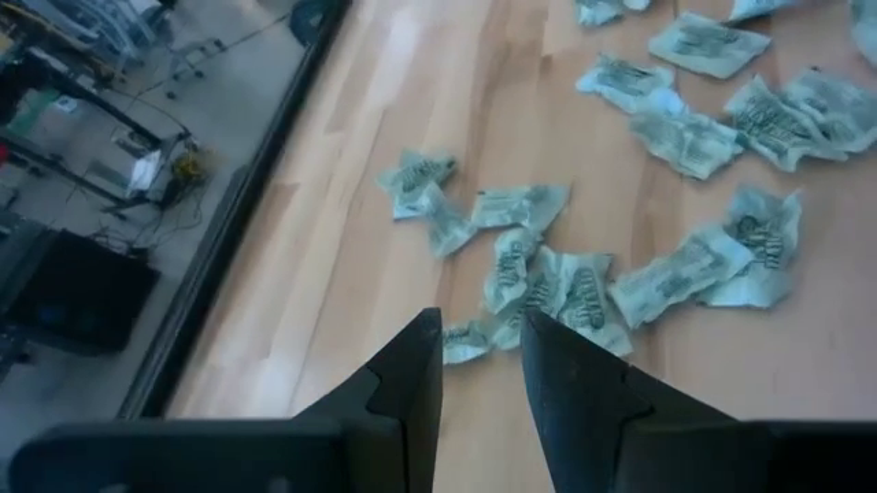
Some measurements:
Question: what is distance of the pale green packet near (765,214) to the camera
Answer: About 18.3 centimeters from the camera.

Question: Sideways, where's the pale green packet near (765,214) compared to the fingertips?
Answer: 12.4 centimeters right or so.

Question: How far must the arm move sideways so the gripper is aligned with the green-white paper packet near (707,259)?
Answer: I'd say 10.1 centimeters right.

Question: Forward gap along the approach axis between gripper tips and the green-white paper packet near (707,259)?
Answer: Around 7.7 centimeters to go.

